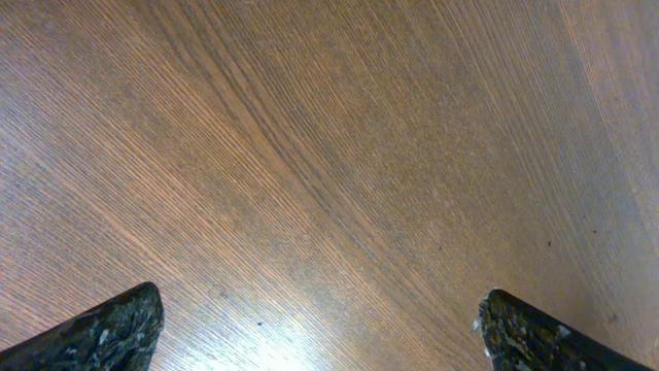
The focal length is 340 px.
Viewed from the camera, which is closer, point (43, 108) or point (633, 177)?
point (43, 108)

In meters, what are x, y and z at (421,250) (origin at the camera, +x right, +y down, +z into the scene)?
(0.079, 0.056, 0.291)

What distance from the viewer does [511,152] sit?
0.990 ft

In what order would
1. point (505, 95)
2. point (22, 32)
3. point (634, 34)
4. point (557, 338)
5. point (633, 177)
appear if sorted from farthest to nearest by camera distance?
point (633, 177), point (634, 34), point (505, 95), point (22, 32), point (557, 338)

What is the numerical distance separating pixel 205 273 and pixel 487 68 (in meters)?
0.275

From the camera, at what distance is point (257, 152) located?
0.231 m

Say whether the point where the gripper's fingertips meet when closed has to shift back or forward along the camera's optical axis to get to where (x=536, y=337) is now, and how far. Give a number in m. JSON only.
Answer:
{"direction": "back", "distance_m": 0.021}

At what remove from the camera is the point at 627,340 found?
421 mm

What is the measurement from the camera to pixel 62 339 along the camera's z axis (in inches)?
2.44

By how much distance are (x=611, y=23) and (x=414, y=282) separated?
1.002 feet

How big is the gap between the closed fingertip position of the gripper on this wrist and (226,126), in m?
0.160

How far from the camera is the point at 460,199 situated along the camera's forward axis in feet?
0.964

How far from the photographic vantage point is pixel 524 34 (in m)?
0.283

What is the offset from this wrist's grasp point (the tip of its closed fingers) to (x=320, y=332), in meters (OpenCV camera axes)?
(-0.007, 0.087, 0.180)

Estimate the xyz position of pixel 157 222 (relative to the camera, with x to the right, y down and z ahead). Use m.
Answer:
(-0.114, 0.024, 0.219)

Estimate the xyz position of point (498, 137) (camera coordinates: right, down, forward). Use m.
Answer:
(0.149, -0.043, 0.294)

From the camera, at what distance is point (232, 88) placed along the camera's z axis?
21.7 cm

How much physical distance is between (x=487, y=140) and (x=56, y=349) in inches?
12.01

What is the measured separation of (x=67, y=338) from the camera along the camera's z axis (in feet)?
0.205

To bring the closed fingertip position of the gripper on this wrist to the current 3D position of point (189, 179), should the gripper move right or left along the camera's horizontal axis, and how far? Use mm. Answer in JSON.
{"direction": "left", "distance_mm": 92}

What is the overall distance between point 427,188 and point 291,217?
11.7 cm

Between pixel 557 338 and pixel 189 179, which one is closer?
pixel 557 338

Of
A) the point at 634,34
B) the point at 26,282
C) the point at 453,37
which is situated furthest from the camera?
the point at 634,34

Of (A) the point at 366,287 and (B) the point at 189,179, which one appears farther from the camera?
(A) the point at 366,287

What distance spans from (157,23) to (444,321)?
1.085ft

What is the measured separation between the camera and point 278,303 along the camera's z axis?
0.258 metres

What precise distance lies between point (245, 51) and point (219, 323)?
193mm
